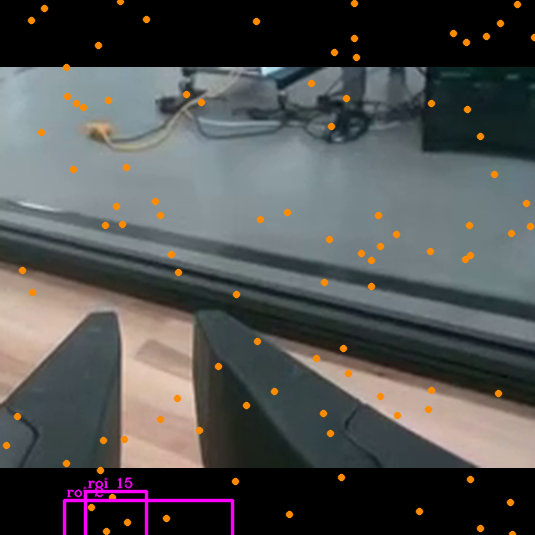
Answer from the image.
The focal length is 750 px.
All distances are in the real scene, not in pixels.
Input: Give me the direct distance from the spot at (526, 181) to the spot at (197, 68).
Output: Best guess: 1.43 metres.
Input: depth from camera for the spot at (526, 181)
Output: Roughly 2.56 metres from the viewpoint.
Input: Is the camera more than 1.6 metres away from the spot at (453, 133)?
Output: Yes.
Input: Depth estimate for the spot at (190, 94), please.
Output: Around 3.27 metres.
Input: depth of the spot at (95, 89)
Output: Roughly 3.50 metres from the viewpoint.
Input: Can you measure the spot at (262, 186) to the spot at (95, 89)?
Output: Somewhere around 1.36 metres.
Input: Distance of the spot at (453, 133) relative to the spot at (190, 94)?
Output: roughly 1.10 metres
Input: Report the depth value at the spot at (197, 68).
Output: Roughly 3.28 metres.
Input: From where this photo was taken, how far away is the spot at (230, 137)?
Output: Approximately 2.94 metres.
